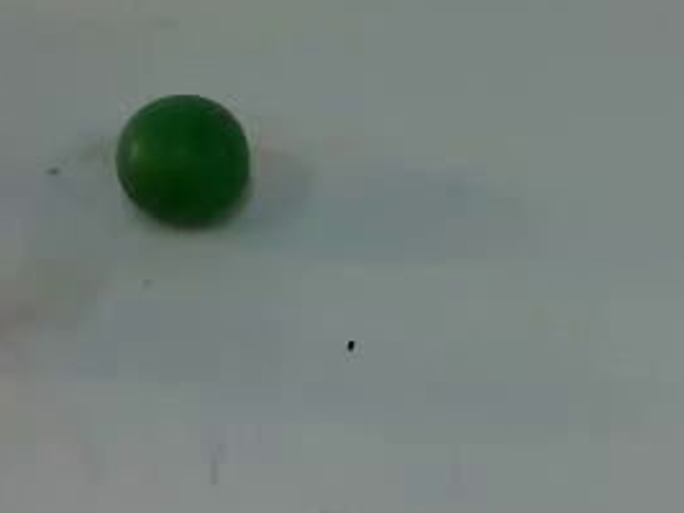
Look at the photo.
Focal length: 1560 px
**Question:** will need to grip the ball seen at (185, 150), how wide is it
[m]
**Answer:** 0.044m

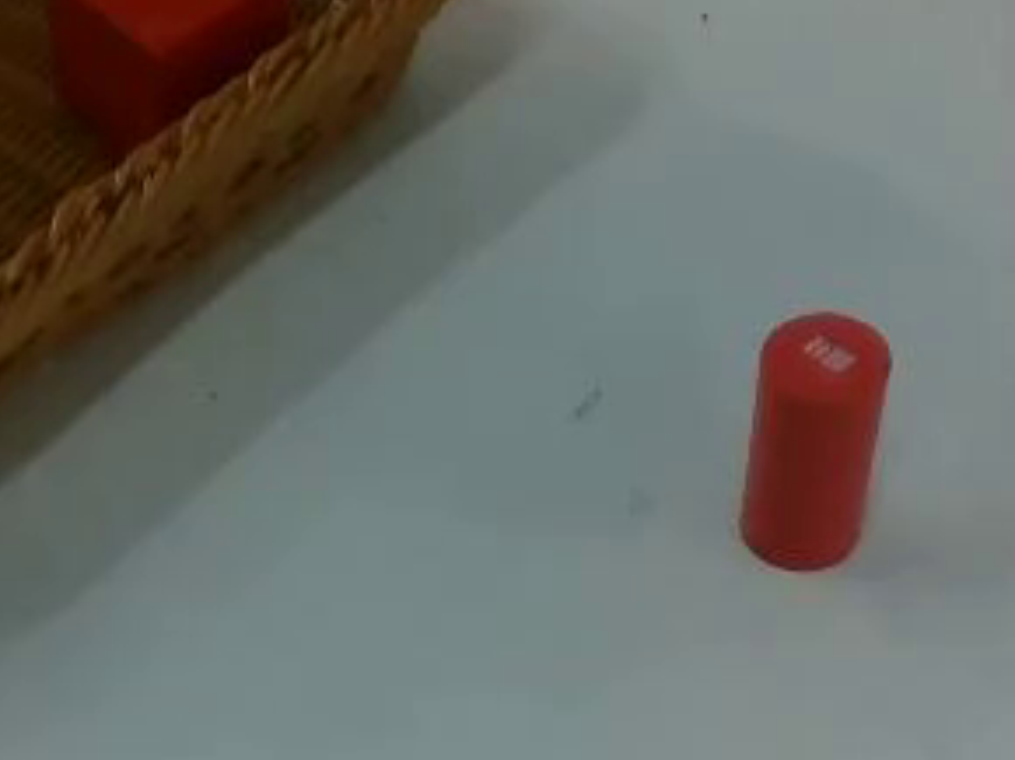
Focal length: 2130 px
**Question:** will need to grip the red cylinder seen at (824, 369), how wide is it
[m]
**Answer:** 0.027m

